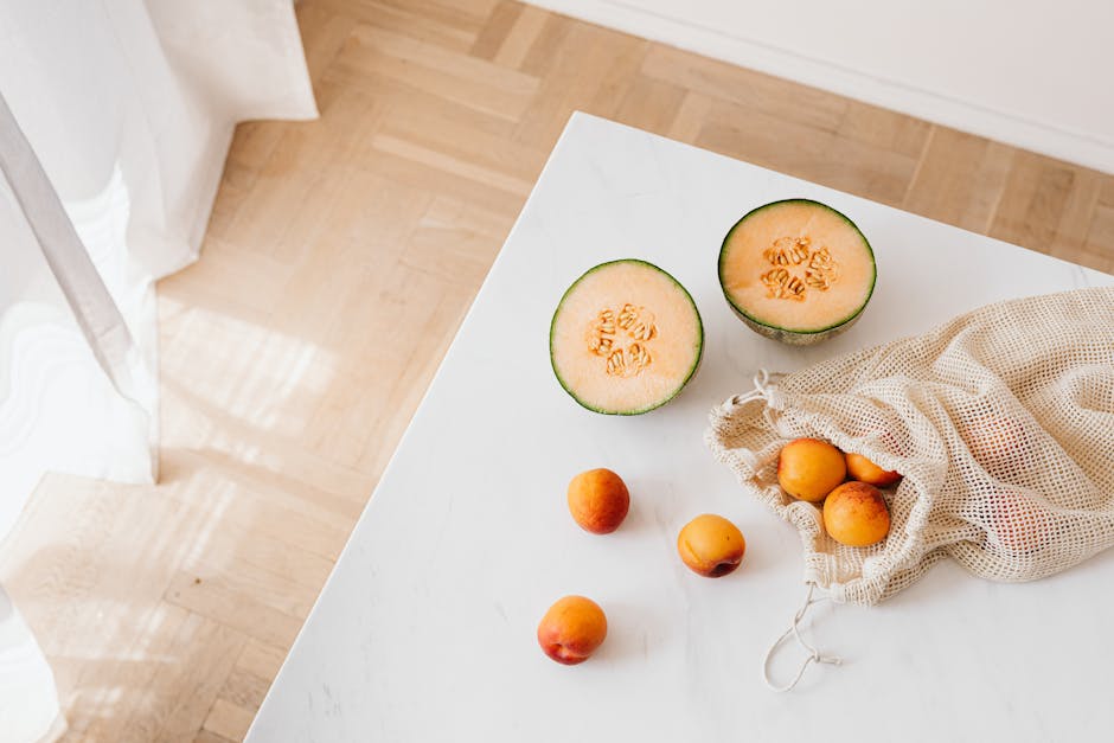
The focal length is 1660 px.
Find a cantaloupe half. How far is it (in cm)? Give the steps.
Position in the image: (796, 270)
Edge pixels: (719, 254), (874, 288)
Span in the image = √((874 − 719)² + (288 − 254)²) = 159 px
Physical span ≈ 13.3 cm
Depth = focal length × physical span ÷ span in the image = 1660 × 13.3 ÷ 159 = 138.9 cm
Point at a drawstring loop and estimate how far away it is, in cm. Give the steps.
Position in the image: (800, 641)
Edge pixels: (780, 692), (815, 584)
Span in the image = √((815 − 780)² + (692 − 584)²) = 114 px
Physical span ≈ 8.9 cm
Depth = focal length × physical span ÷ span in the image = 1660 × 8.9 ÷ 114 = 129.6 cm
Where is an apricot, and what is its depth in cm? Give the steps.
Position in the image: (711, 545)
Edge pixels: (677, 535), (742, 556)
Span in the image = √((742 − 677)² + (556 − 535)²) = 68 px
Physical span ≈ 5.5 cm
Depth = focal length × physical span ÷ span in the image = 1660 × 5.5 ÷ 68 = 134.3 cm
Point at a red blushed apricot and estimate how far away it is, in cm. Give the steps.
Position in the image: (811, 468)
Edge pixels: (778, 468), (846, 468)
Span in the image = 846 − 778 = 68 px
Physical span ≈ 5.5 cm
Depth = focal length × physical span ÷ span in the image = 1660 × 5.5 ÷ 68 = 134.3 cm
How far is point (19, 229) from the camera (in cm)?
162.1
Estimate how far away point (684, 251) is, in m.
1.477
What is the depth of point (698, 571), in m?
1.332
